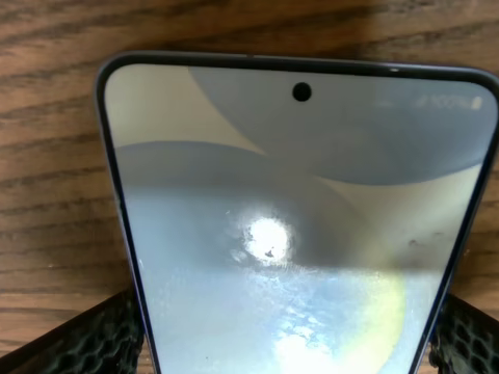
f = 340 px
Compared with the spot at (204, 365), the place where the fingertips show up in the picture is higher.
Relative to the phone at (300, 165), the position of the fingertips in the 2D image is lower.
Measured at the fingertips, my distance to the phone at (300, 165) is 5 centimeters.
